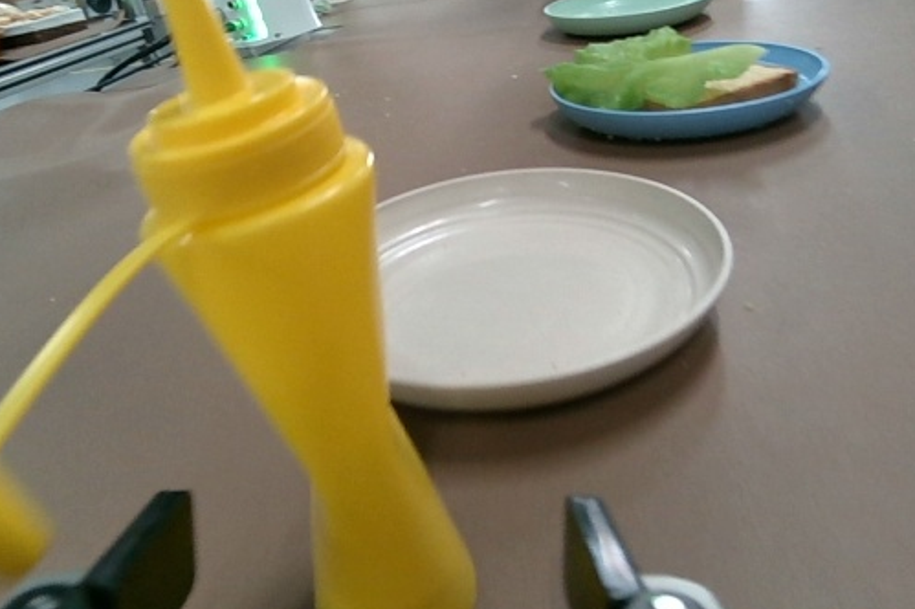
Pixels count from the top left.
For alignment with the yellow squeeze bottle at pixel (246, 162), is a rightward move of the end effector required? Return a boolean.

False

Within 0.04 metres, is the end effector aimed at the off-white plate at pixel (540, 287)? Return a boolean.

False

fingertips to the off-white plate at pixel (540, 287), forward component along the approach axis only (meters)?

The axial distance from the jaws to the off-white plate at pixel (540, 287) is 0.166 metres.

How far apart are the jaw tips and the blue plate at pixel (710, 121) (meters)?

Straight-line range from the fingertips to the blue plate at pixel (710, 121): 0.376 metres.

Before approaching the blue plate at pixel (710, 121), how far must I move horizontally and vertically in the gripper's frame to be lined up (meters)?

The in-plane displacement from the gripper axis to the blue plate at pixel (710, 121) amounts to 0.192 metres to the right and 0.112 metres up.

